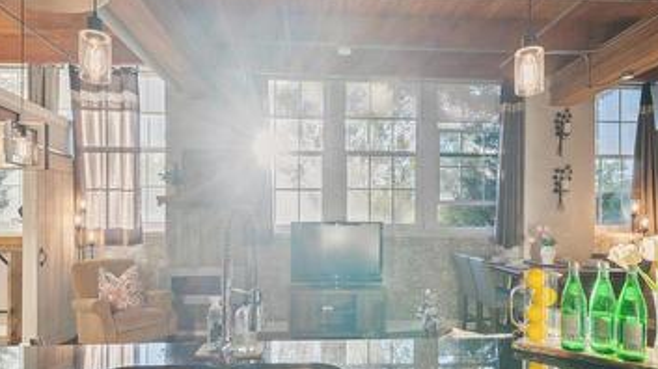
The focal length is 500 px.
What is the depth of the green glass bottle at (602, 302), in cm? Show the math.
Opposite edges: (602, 260), (602, 354)
True size ~ 26.5 cm
Size in the image = 354 - 260 = 94 px
Distance = focal length * true size / size in the image = 500 * 26.5 / 94 = 141.0 cm
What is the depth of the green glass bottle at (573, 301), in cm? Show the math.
Opposite edges: (573, 262), (573, 351)
True size ~ 25.8 cm
Size in the image = 351 - 262 = 89 px
Distance = focal length * true size / size in the image = 500 * 25.8 / 89 = 144.9 cm
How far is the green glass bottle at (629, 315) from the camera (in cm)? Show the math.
Opposite edges: (632, 270), (631, 361)
True size ~ 24.3 cm
Size in the image = sqrt((632 - 631)**2 + (361 - 270)**2) = 91 px
Distance = focal length * true size / size in the image = 500 * 24.3 / 91 = 133.5 cm
